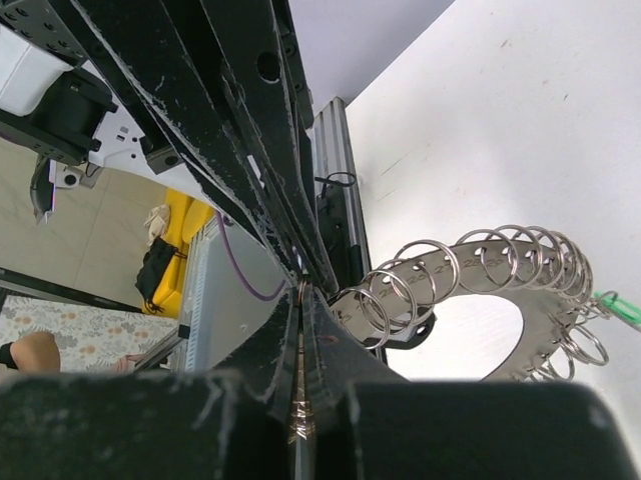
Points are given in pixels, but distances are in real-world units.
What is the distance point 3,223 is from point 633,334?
2.85 meters

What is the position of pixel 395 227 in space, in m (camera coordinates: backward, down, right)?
(-0.546, -0.016, 0.093)

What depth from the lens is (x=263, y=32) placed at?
5.03 inches

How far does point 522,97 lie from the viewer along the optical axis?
468 mm

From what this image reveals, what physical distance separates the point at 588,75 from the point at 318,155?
0.43 meters

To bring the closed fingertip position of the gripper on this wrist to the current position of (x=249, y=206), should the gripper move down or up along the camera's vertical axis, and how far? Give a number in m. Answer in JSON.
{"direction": "up", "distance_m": 0.030}

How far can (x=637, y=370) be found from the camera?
297mm

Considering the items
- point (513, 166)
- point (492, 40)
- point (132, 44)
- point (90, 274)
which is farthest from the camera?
point (90, 274)

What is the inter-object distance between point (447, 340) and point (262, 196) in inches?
13.12

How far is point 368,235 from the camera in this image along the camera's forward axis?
22.97 inches

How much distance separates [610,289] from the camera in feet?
1.08

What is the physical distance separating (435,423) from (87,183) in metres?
1.03

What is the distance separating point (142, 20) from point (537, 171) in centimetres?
39.6

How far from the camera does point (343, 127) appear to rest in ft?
2.43

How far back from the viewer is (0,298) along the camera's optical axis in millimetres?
2367

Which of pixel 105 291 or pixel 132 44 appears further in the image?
pixel 105 291

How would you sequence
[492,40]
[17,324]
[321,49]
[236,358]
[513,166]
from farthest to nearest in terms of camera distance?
[17,324] > [321,49] > [492,40] > [513,166] > [236,358]

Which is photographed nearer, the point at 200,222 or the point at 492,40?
the point at 492,40

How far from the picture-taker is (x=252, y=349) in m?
0.09

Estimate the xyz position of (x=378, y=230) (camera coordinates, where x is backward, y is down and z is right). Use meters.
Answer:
(-0.569, -0.012, 0.075)

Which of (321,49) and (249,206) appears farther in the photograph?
(321,49)

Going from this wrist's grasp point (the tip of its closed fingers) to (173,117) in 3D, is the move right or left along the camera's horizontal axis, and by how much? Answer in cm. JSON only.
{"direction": "left", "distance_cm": 3.8}

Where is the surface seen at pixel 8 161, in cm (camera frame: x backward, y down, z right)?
(-247.2, -46.5, -184.3)

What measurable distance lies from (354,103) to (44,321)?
2272mm

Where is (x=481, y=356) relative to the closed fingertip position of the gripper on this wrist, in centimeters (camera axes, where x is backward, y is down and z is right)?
(-23.9, 8.5, 14.9)

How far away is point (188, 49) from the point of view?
5.02 inches

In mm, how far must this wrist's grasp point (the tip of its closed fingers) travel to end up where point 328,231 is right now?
487
